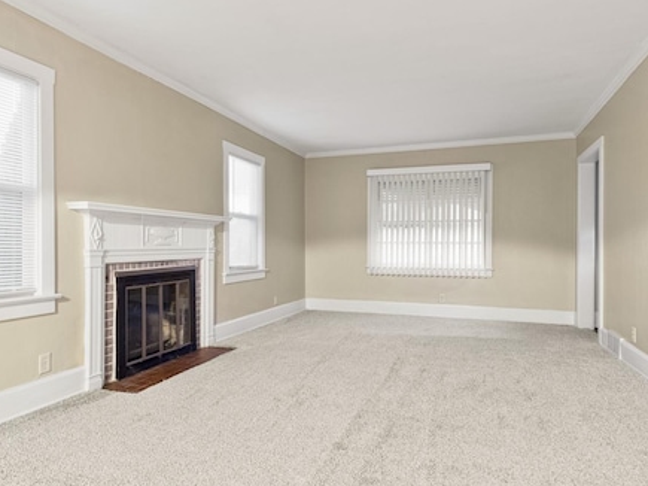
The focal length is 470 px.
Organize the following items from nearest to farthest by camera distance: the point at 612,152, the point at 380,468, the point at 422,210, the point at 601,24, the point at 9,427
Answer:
the point at 380,468 < the point at 9,427 < the point at 601,24 < the point at 612,152 < the point at 422,210

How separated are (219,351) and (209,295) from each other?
0.61 meters

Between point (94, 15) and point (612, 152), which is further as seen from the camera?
point (612, 152)

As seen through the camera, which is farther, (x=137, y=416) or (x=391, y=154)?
(x=391, y=154)

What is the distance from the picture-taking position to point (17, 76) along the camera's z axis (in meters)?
2.94

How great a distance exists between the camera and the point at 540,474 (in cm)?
219

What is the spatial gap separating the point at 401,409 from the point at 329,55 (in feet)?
9.02

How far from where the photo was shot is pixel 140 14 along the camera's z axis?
10.2 feet

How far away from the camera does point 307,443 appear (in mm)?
2523

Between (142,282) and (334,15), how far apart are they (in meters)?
2.64

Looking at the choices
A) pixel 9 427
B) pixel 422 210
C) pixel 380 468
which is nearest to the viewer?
pixel 380 468

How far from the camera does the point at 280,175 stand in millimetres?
6866

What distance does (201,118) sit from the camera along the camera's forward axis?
4919mm

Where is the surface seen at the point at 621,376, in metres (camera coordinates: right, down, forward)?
(2.39, 1.07, 3.81)

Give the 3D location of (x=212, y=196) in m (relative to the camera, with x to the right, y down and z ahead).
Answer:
(-1.24, -0.52, 5.12)

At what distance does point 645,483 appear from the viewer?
2119mm

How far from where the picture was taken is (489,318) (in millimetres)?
6836

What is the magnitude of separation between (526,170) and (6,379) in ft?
21.1

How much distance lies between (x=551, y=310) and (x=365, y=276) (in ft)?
8.87

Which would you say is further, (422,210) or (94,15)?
(422,210)

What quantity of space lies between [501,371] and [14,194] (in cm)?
389

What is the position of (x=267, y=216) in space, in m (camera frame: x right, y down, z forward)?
(-0.79, -0.36, 6.43)

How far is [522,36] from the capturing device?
345 cm
